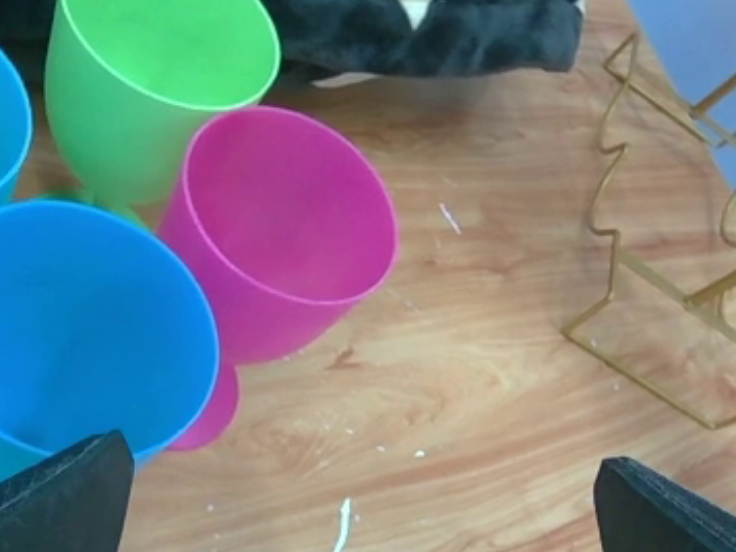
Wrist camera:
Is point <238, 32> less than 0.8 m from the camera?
Yes.

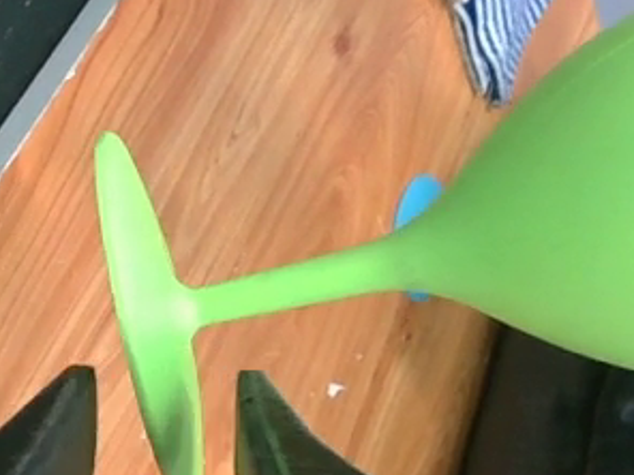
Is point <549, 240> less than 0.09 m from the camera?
No.

